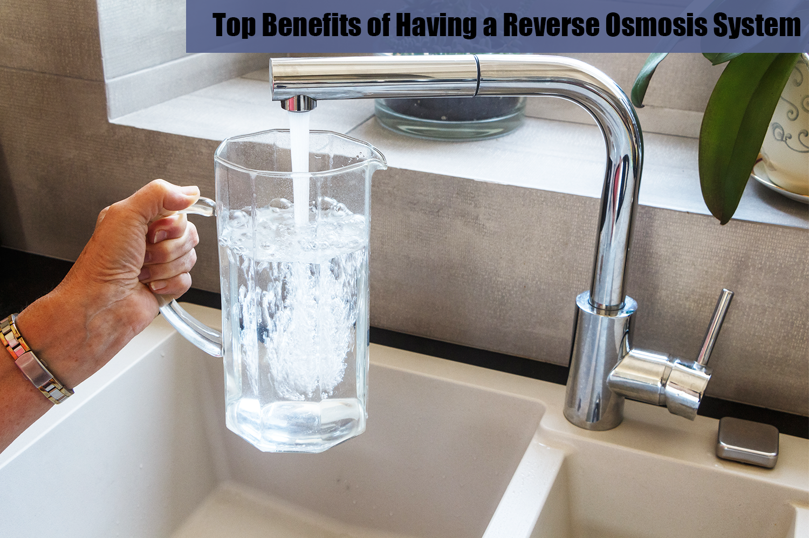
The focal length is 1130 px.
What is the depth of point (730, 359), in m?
0.922
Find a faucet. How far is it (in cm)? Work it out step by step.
Position in the image: (619, 204)
Edge pixels: (418, 58), (700, 398)
Size in the image = sqrt((700 - 418)**2 + (398 - 58)**2) = 442 px
Actual size ~ 30.8 cm
Depth = focal length * actual size / size in the image = 1130 * 30.8 / 442 = 78.7 cm
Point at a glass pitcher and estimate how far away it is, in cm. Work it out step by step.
Position in the image: (290, 290)
Edge pixels: (288, 132), (290, 450)
Size in the image = sqrt((290 - 288)**2 + (450 - 132)**2) = 318 px
Actual size ~ 21.0 cm
Depth = focal length * actual size / size in the image = 1130 * 21.0 / 318 = 74.6 cm
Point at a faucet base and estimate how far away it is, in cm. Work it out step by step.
Position in the image: (596, 366)
Edge pixels: (588, 291), (588, 429)
Size in the image = 429 - 291 = 138 px
Actual size ~ 10.6 cm
Depth = focal length * actual size / size in the image = 1130 * 10.6 / 138 = 86.8 cm
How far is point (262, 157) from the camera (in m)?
0.764
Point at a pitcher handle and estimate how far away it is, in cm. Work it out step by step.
Position in the image: (179, 313)
Edge pixels: (193, 344), (200, 197)
Size in the image = sqrt((200 - 193)**2 + (344 - 197)**2) = 147 px
Actual size ~ 10.4 cm
Depth = focal length * actual size / size in the image = 1130 * 10.4 / 147 = 79.9 cm
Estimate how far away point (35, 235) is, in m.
1.147
